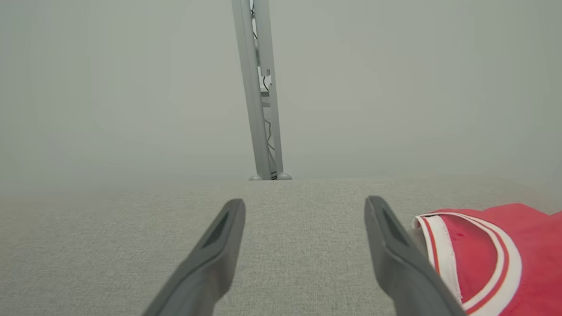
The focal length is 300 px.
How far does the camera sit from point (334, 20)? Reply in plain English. Somewhere near 635mm.
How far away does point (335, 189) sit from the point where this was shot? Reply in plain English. About 418mm from the camera.
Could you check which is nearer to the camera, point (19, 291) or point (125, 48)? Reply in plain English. Point (19, 291) is closer to the camera.
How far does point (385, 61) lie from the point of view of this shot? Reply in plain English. Point (385, 61) sits about 651mm away.
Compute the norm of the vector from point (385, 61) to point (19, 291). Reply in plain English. Roughly 693mm in a straight line.
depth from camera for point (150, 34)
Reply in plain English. It's roughly 679mm from the lens.
